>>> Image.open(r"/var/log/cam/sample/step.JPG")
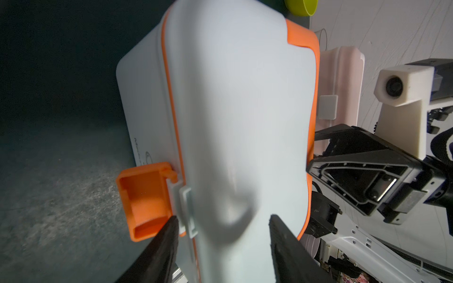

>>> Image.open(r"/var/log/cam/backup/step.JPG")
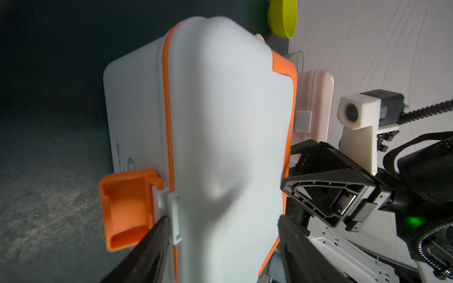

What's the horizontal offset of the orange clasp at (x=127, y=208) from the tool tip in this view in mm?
63 left
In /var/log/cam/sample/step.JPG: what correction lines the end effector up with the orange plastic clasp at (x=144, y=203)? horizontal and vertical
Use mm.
54 left, then 3 up
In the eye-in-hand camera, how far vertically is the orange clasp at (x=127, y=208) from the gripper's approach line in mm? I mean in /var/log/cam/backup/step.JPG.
3 up
